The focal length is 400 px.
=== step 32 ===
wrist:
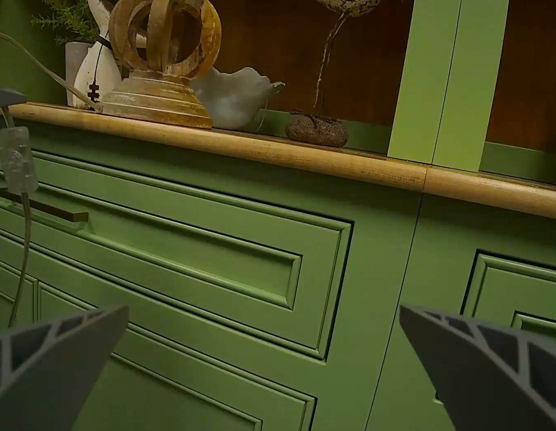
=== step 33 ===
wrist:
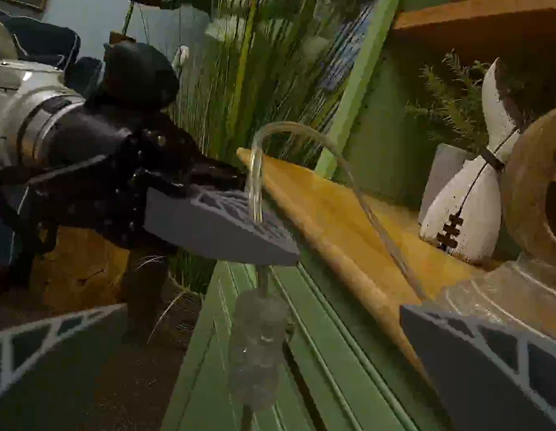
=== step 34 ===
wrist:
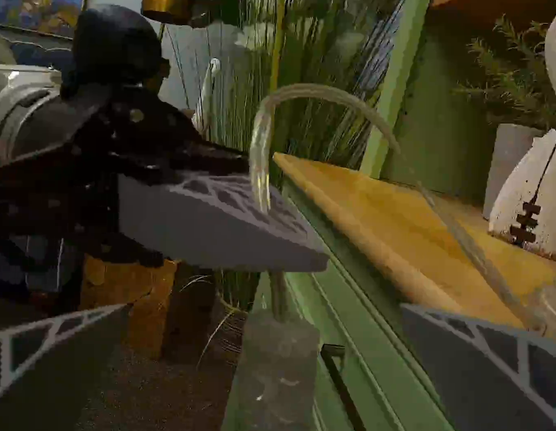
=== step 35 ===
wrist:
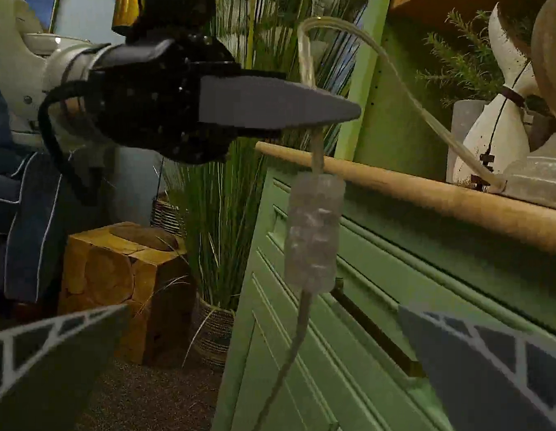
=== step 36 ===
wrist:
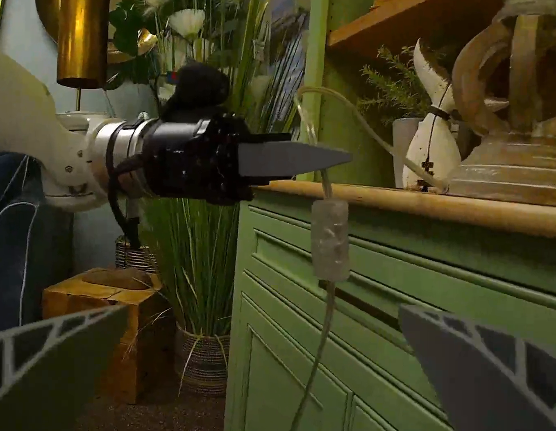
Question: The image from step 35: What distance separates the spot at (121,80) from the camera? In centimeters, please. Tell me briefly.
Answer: Maybe 21.4 centimeters.

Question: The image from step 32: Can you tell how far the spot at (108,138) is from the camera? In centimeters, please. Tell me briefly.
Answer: The camera is 44.1 centimeters from the spot at (108,138).

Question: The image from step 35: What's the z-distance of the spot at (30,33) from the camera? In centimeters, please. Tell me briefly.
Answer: I'd estimate 30.2 centimeters.

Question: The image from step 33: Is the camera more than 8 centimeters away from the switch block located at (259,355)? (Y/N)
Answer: Y

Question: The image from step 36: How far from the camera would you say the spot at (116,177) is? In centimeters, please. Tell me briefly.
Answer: It's 34.0 centimeters away.

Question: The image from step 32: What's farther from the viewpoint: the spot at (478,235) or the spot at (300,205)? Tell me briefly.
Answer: My answer is the spot at (300,205).

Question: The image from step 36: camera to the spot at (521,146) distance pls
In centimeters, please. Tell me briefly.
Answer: 31.3 centimeters.

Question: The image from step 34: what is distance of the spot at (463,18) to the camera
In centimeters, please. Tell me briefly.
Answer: Somewhere near 60.8 centimeters.

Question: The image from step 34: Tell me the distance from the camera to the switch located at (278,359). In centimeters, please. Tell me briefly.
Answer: The switch located at (278,359) sits about 12.9 centimeters away.

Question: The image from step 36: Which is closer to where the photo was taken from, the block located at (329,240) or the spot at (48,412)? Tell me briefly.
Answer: The spot at (48,412) sits closer.

